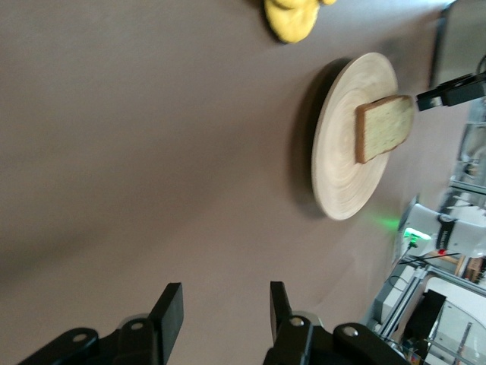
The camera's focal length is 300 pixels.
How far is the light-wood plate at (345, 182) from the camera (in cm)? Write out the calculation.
Actual span ≈ 29.3 cm
Edge pixels: (341, 219), (364, 55)
Apparent span = √((364 - 341)² + (219 - 55)²) = 166 px
Depth = focal length · actual span / apparent span = 300 · 29.3 / 166 = 53.0 cm
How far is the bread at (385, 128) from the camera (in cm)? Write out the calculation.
Actual span ≈ 11.0 cm
Edge pixels: (385, 98), (385, 152)
Apparent span = 152 - 98 = 54 px
Depth = focal length · actual span / apparent span = 300 · 11.0 / 54 = 61.1 cm
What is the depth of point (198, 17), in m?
0.291
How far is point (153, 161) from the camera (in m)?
0.296
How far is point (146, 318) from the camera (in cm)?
12.3
